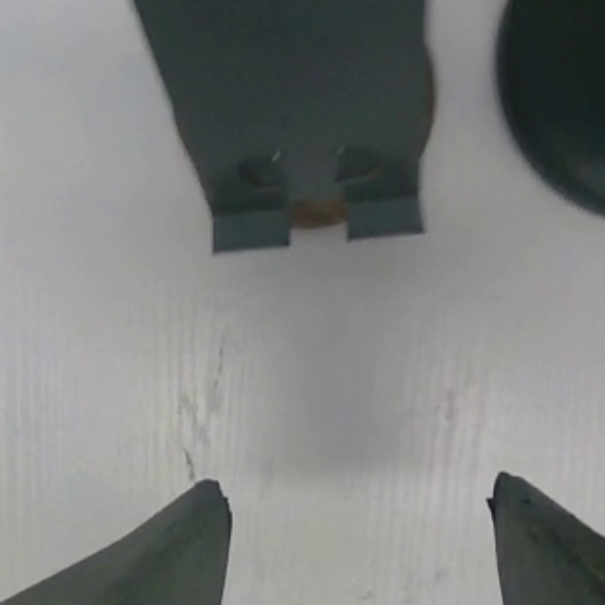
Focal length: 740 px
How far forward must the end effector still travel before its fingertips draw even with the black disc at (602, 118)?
15.8 centimeters
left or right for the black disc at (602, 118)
right
